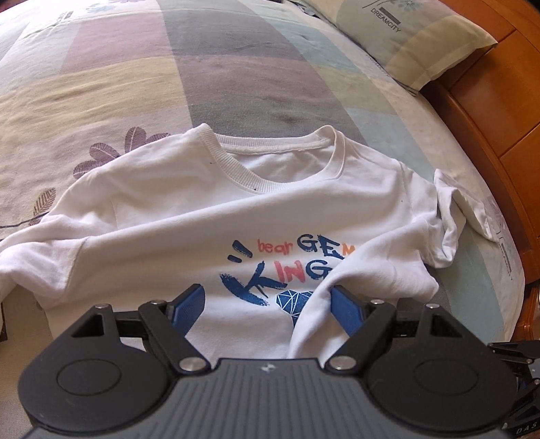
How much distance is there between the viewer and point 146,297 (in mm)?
159

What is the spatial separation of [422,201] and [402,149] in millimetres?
118

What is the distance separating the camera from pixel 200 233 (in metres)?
0.184

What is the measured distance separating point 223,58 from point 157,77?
0.381ft

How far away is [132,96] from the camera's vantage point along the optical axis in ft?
0.791

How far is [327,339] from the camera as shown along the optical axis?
0.168 meters

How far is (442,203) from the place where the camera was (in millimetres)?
305

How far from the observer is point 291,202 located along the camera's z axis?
22.9 centimetres

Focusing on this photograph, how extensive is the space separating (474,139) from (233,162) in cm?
74.5

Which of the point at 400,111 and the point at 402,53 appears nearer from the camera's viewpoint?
the point at 400,111

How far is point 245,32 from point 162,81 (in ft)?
0.840

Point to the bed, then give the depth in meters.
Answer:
(236, 66), 0.328 meters

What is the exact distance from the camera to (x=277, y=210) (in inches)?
8.64

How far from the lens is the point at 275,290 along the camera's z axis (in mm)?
196

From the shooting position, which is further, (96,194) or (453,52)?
(453,52)

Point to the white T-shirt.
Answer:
(188, 217)

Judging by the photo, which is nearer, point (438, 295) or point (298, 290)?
point (298, 290)

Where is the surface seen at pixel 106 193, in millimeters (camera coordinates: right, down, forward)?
(-130, -22, 174)

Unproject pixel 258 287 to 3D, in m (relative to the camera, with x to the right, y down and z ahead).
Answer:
(-0.009, 0.052, 0.193)
